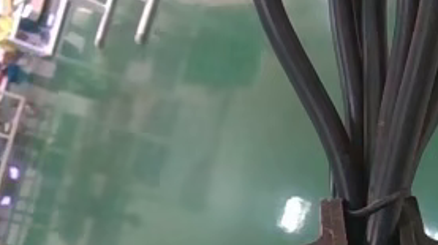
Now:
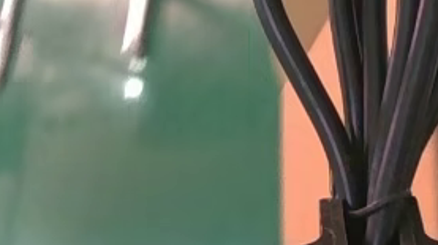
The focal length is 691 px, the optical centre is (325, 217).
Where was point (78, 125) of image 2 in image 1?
[325, 44]
